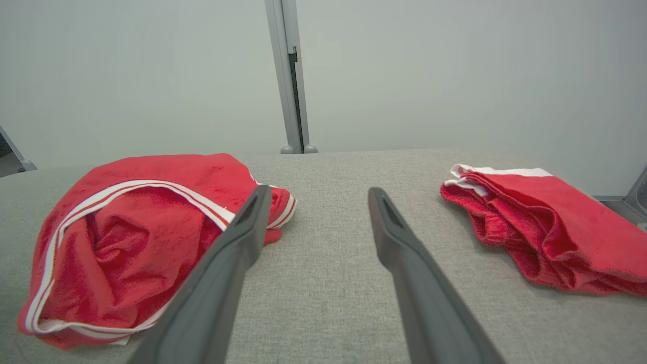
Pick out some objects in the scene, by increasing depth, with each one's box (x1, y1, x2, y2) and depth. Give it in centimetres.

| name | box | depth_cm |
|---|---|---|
| red cloth | [18, 154, 296, 348] | 17.1 |
| red cloth | [440, 165, 647, 297] | 17.3 |

